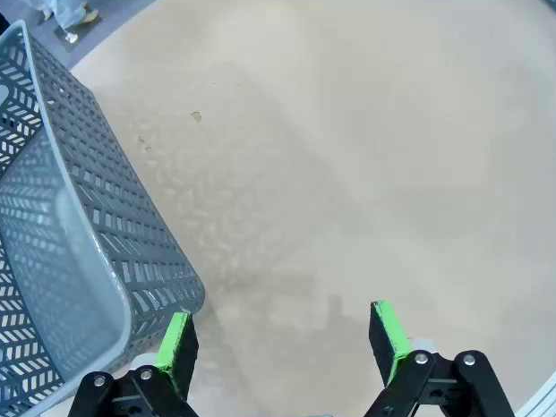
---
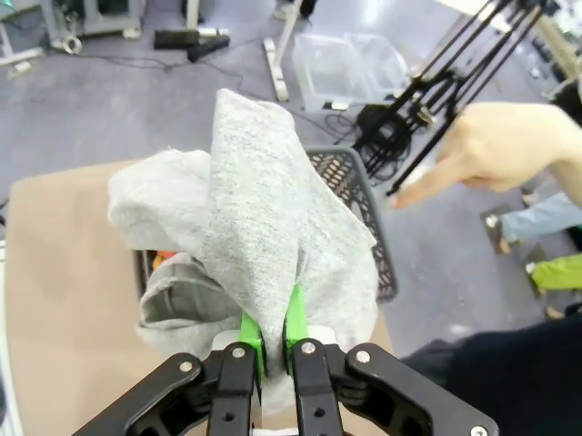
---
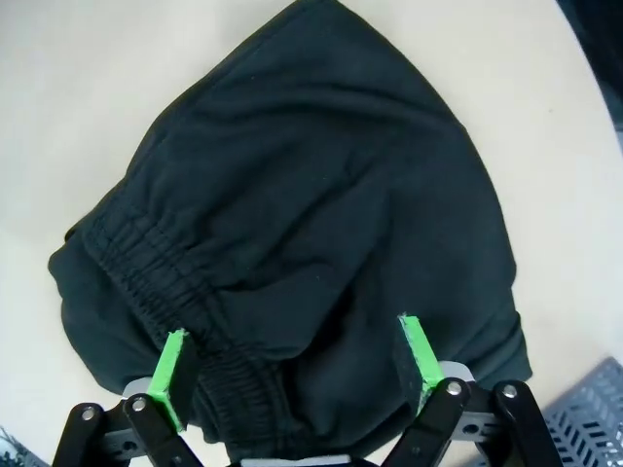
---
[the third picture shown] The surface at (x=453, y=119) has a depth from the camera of 134 mm.
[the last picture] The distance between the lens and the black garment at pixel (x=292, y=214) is 136 mm.
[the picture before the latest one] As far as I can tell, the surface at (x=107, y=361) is 383 mm from the camera.
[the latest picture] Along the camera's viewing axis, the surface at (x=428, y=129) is 133 mm out.
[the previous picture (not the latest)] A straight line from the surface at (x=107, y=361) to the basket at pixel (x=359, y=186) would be 429 mm long.
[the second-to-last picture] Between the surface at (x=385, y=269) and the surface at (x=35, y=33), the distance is 2595 mm.
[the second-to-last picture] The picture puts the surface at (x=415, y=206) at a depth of 1808 mm.
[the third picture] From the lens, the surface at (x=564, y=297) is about 201 mm away.
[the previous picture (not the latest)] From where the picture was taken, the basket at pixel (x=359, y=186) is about 447 mm away.
